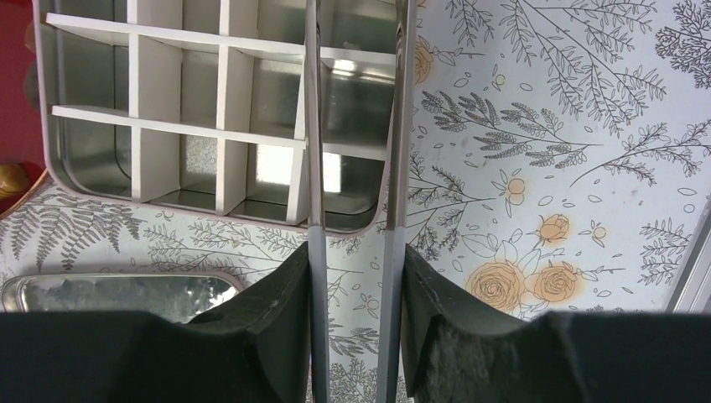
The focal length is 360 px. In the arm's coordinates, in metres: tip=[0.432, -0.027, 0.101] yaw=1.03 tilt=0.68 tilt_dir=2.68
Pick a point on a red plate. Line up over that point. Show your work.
Red plate: pixel (21, 125)
Where the gripper would land: (362, 225)
Error right in the picture ~ -0.233 m
Error up in the picture ~ 0.054 m
Picture right, in the arm's axes = (cos(yaw), sin(yaw)) = (cos(1.03), sin(1.03)) = (0.515, 0.857)
Picture up, in the arm's axes = (-sin(yaw), cos(yaw)) = (-0.857, 0.515)
Move = error right * picture right + error up * picture up = -0.233 * (0.515, 0.857) + 0.054 * (-0.857, 0.515) = (-0.166, -0.172) m
New position = tip + move = (0.432, -0.027) + (-0.166, -0.172) = (0.266, -0.199) m
Distance to move = sqrt((-0.166)**2 + (-0.172)**2) = 0.239 m
Lined up before moving (within 0.02 m)? 0.239 >= 0.02, so no
